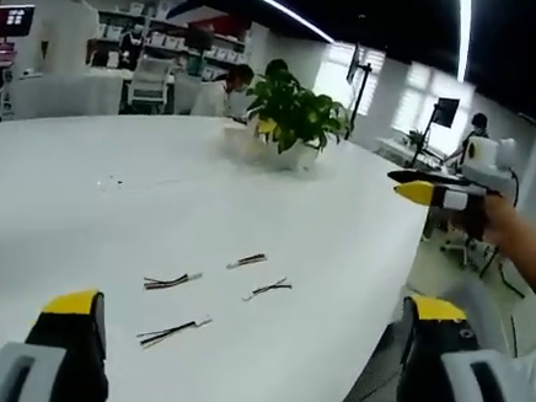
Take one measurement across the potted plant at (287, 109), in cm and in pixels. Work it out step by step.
True size ~ 32.5 cm
Edge pixels: (261, 78), (321, 149)
Apparent size = sqrt((321 - 261)**2 + (149 - 78)**2) = 93 px
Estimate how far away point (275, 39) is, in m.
6.49
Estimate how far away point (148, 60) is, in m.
2.54
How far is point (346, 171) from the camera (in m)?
1.14
